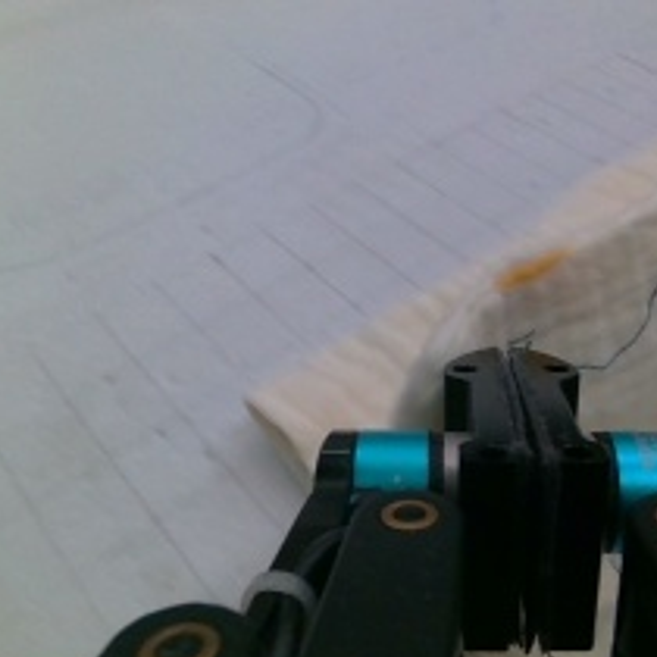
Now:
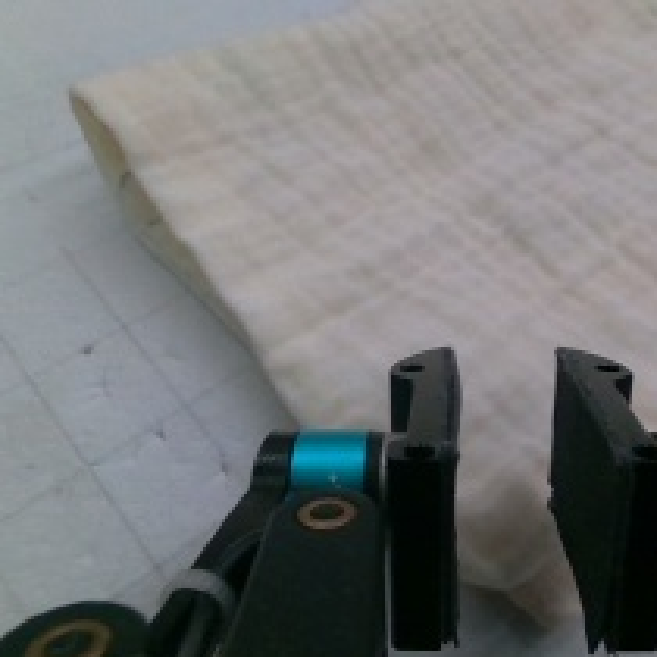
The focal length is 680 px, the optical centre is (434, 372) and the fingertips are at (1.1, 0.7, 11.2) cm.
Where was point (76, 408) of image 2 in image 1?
[102, 419]
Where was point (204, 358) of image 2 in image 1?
[198, 380]
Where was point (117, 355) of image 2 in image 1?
[132, 383]
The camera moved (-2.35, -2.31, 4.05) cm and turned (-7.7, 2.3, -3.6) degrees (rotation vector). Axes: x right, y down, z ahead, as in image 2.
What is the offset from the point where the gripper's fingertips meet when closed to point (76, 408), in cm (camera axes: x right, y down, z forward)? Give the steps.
Same point in image 1: (102, 419)
Lens distortion: small
Corrected for the turn = (102, 419) rotated by (7.7, -2.3, 3.6) degrees = (67, 305)
Disparity in y = 305 − 408 = -103 px
Pixels from centre = 305 − 372 = -67 px
Depth = (focal length × move down − pixels from centre × move ahead) / disparity = (680 × (-2.31) − (-67) × 4.05) / (-103) = (-1570.8 − (-271.35)) / (-103) = -1299.45 / (-103) = 12.6 cm
Right of the camera = (x − centre x) × depth / focal length = (76 − 434) × 12.6 / 680 = -6.6 cm
Down from the camera = (y − centre y) × depth / focal length = (408 − 372) × 12.6 / 680 = 0.7 cm
Offset = (right, down, depth) − fingertips = (-6.6, 0.7, 12.6) − (1.1, 0.7, 11.2) = (-7.7, 0.0, 1.4) cm
Would the fingertips close on that exact spot? no
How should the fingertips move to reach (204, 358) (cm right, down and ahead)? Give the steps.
Same point in image 1: (198, 380)
Lens distortion: small
Corrected for the turn = (198, 380) rotated by (7.7, -2.3, 3.6) degrees = (168, 272)
Disparity in y = 272 − 358 = -86 px
Pixels from centre = 272 − 372 = -100 px
Depth = (focal length × move down − pixels from centre × move ahead) / disparity = (680 × (-2.31) − (-100) × 4.05) / (-86) = (-1570.8 − (-405)) / (-86) = -1165.8 / (-86) = 13.6 cm
Right of the camera = (x − centre x) × depth / focal length = (204 − 434) × 13.6 / 680 = -4.6 cm
Down from the camera = (y − centre y) × depth / focal length = (358 − 372) × 13.6 / 680 = -0.3 cm
Offset = (right, down, depth) − fingertips = (-4.6, -0.3, 13.6) − (1.1, 0.7, 11.2) = (-5.7, -1.0, 2.4) cm
Would the fingertips close on that exact spot? no
